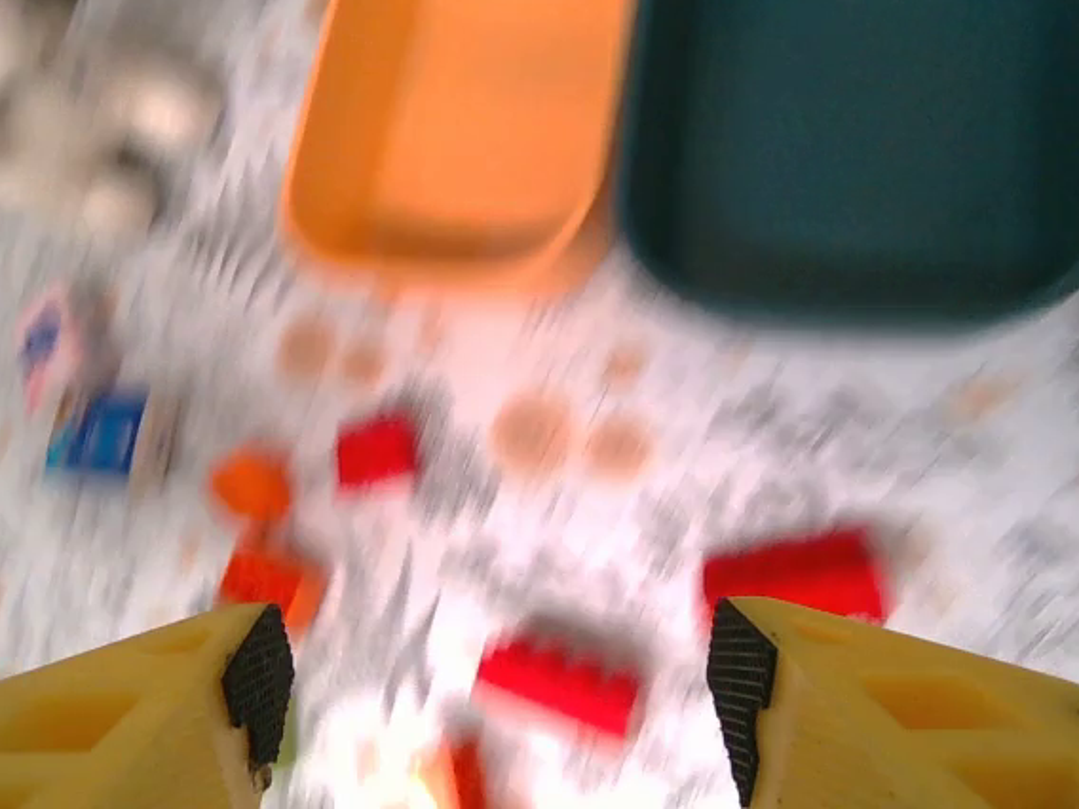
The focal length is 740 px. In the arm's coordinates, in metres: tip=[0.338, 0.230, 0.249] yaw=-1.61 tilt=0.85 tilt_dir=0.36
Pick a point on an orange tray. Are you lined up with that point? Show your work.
Orange tray: pixel (458, 69)
Going straight down, the gripper lands at: (733, 607)
Error right in the picture ≈ -0.114 m
Error up in the picture ≈ 0.290 m
Picture right, in the arm's axes = (cos(yaw), sin(yaw)) = (cos(-1.61), sin(-1.61)) = (-0.039, -0.999)
Picture up, in the arm's axes = (-sin(yaw), cos(yaw)) = (0.999, -0.039)
Move = error right × picture right + error up × picture up = -0.114 × (-0.039, -0.999) + 0.290 × (0.999, -0.039) = (0.294, 0.103) m
Target = tip + move = (0.338, 0.230) + (0.294, 0.103) = (0.632, 0.333) m
Length of the move = √(0.294² + 0.103²) = 0.312 m
Lined up (within 0.02 m)? 0.312 ≥ 0.02, so no
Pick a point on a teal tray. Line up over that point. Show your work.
Teal tray: pixel (867, 88)
Going straight down, the gripper lands at: (733, 607)
Error right in the picture ≈ 0.084 m
Error up in the picture ≈ 0.214 m
Picture right, in the arm's axes = (cos(yaw), sin(yaw)) = (cos(-1.61), sin(-1.61)) = (-0.039, -0.999)
Picture up, in the arm's axes = (-sin(yaw), cos(yaw)) = (0.999, -0.039)
Move = error right × picture right + error up × picture up = 0.084 × (-0.039, -0.999) + 0.214 × (0.999, -0.039) = (0.211, -0.092) m
Target = tip + move = (0.338, 0.230) + (0.211, -0.092) = (0.549, 0.138) m
Length of the move = √(0.211² + (-0.092)²) = 0.230 m
Lined up before the move (within 0.02 m)? 0.230 ≥ 0.02, so no
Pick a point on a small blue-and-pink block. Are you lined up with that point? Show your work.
Small blue-and-pink block: pixel (97, 433)
Going straight down, the gripper lands at: (733, 607)
Error right in the picture ≈ -0.339 m
Error up in the picture ≈ 0.100 m
Picture right, in the arm's axes = (cos(yaw), sin(yaw)) = (cos(-1.61), sin(-1.61)) = (-0.039, -0.999)
Picture up, in the arm's axes = (-sin(yaw), cos(yaw)) = (0.999, -0.039)
Move = error right × picture right + error up × picture up = -0.339 × (-0.039, -0.999) + 0.100 × (0.999, -0.039) = (0.113, 0.335) m
Target = tip + move = (0.338, 0.230) + (0.113, 0.335) = (0.451, 0.565) m
Length of the move = √(0.113² + 0.335²) = 0.354 m
Lined up (within 0.02 m)? 0.354 ≥ 0.02, so no
